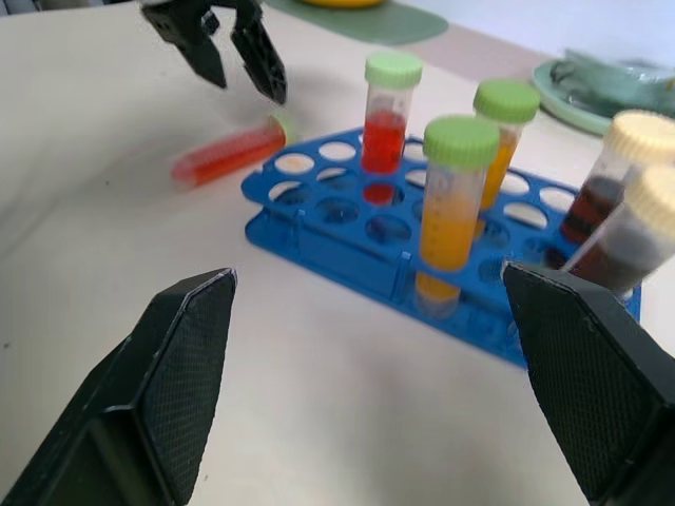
i need the depth for the spot at column 466, row 372
Answer in a sentence.
The spot at column 466, row 372 sits 9.0 inches from the camera.
i need the depth for the spot at column 613, row 246
Answer in a sentence.
The spot at column 613, row 246 sits 7.1 inches from the camera.
i need the depth for the spot at column 450, row 35
Answer in a sentence.
The spot at column 450, row 35 sits 25.6 inches from the camera.
i need the depth for the spot at column 604, row 175
Answer in a sentence.
The spot at column 604, row 175 sits 8.8 inches from the camera.
i need the depth for the spot at column 159, row 327
Answer in a sentence.
The spot at column 159, row 327 sits 2.6 inches from the camera.
